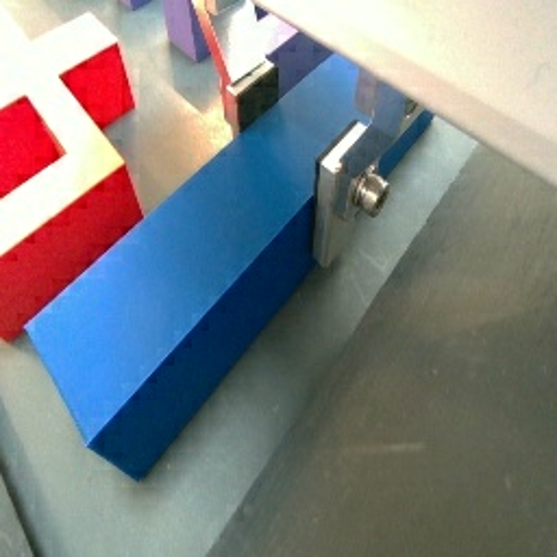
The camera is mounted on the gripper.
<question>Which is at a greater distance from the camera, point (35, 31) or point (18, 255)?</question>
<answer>point (35, 31)</answer>
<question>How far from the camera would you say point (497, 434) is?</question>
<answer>around 6.9 cm</answer>
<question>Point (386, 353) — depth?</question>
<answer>around 10.7 cm</answer>
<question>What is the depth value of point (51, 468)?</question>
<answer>around 11.7 cm</answer>
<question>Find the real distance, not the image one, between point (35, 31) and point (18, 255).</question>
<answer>around 18.0 cm</answer>
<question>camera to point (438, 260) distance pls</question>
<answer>around 12.3 cm</answer>
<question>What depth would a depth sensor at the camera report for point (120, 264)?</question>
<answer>around 10.7 cm</answer>
